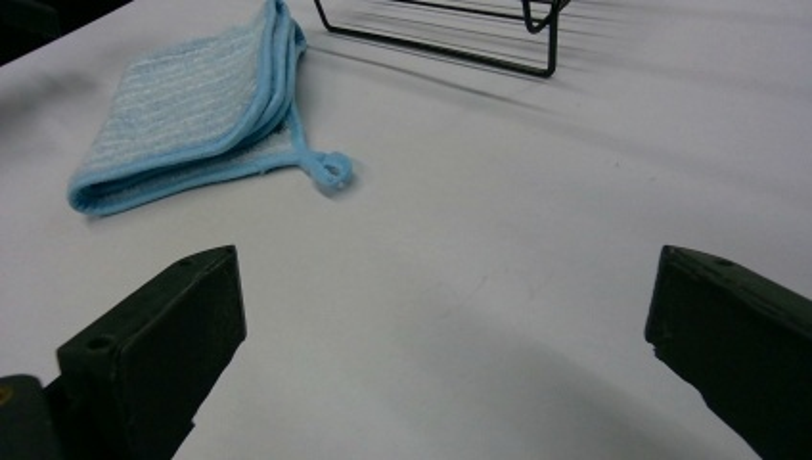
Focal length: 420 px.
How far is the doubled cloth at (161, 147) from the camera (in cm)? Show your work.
Actual span ≈ 13.1 cm
Endpoints: (71, 181), (292, 98)
Apparent span = √((292 - 71)² + (181 - 98)²) = 236 px
Distance from the camera = focal length × actual span / apparent span = 420 × 13.1 / 236 = 23.3 cm
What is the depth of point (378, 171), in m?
0.214
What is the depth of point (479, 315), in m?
0.151
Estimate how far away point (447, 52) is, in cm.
27.1
